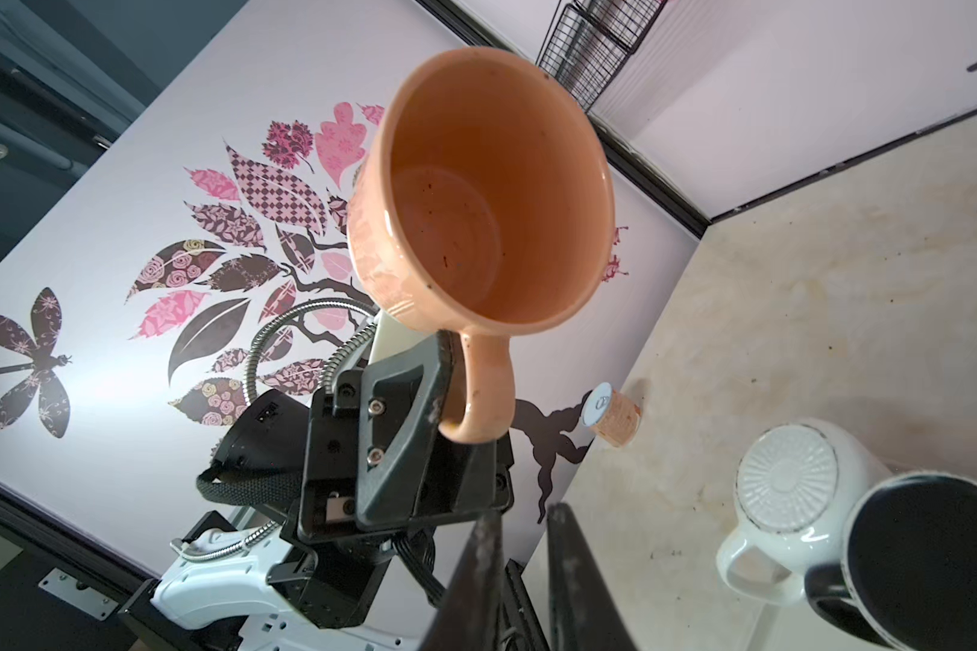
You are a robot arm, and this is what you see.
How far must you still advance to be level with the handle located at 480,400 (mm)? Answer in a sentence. The handle located at 480,400 lies ahead of the gripper tips, along the gripper axis, by 40 millimetres.
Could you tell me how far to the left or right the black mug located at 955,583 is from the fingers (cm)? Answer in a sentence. The side offset from the fingertips to the black mug located at 955,583 works out to 18.6 centimetres right.
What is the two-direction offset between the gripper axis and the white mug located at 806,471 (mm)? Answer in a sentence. In the tool frame, pointing the fingers straight at the white mug located at 806,471 calls for a shift of 188 millimetres right and 127 millimetres down.
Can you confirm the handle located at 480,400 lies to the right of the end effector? nope
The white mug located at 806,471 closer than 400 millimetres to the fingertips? yep
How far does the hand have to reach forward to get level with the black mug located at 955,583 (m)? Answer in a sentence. The along-axis distance from the fingertips to the black mug located at 955,583 works out to 0.039 metres.
